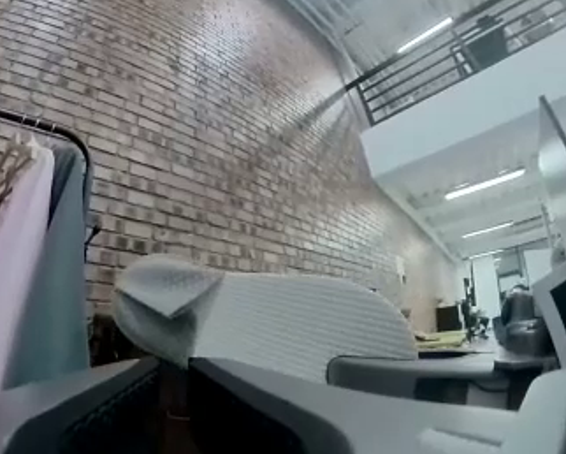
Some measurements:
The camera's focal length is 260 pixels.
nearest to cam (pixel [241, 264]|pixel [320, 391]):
pixel [320, 391]
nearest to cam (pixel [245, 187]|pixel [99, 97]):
pixel [99, 97]
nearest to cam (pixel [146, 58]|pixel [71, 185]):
pixel [71, 185]
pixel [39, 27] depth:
65 centimeters
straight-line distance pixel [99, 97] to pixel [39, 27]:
47 centimeters
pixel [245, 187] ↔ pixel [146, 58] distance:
84 centimeters
